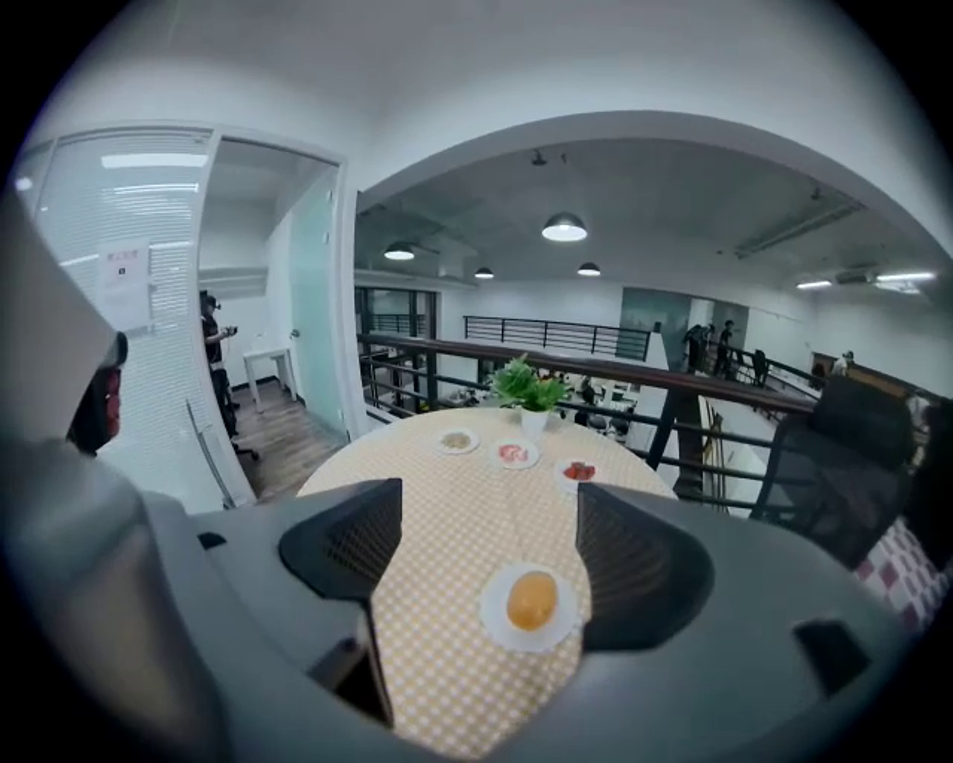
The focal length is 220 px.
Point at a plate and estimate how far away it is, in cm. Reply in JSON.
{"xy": [521, 453], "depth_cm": 68.3}
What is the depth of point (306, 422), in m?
2.221
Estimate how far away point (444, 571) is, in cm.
32.9
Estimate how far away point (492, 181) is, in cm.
316.0
